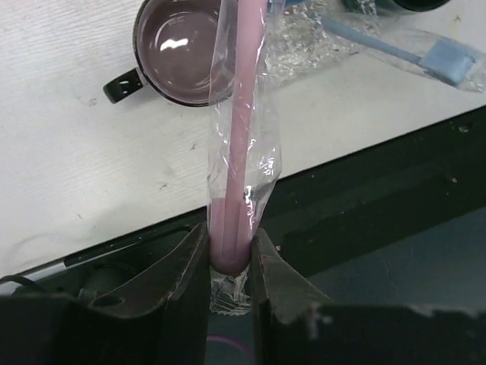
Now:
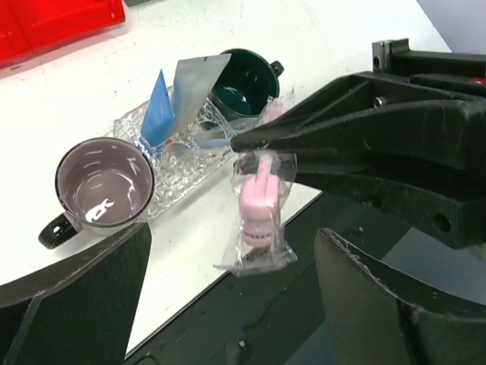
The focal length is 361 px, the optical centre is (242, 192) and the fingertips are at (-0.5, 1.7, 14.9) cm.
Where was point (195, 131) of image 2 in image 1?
[327, 8]
